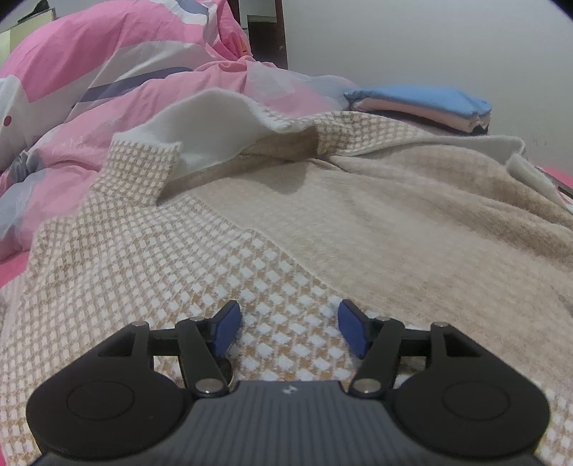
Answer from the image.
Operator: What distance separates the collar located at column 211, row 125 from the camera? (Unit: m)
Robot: 0.330 meters
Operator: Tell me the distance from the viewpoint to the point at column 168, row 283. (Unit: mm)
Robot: 191 millimeters
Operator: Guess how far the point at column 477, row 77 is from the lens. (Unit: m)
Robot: 0.837 meters
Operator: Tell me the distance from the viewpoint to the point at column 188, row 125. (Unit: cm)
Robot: 32.3 centimeters
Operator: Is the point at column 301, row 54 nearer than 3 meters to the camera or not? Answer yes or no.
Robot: yes
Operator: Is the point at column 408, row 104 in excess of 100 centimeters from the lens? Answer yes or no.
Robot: no
